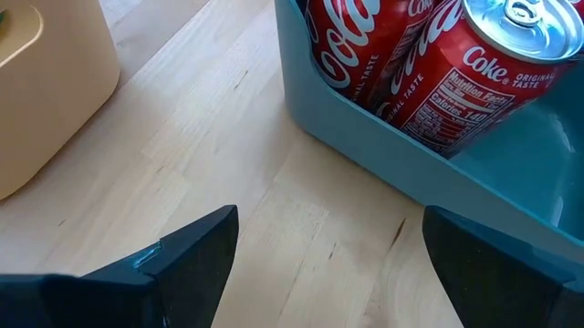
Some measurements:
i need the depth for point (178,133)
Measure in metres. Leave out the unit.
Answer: 0.219
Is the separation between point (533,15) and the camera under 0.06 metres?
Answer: no
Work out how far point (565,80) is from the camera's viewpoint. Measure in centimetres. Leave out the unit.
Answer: 24.1
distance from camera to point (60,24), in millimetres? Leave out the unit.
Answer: 151
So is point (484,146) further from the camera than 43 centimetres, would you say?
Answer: no
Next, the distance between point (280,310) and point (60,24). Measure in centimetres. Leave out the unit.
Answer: 20.1
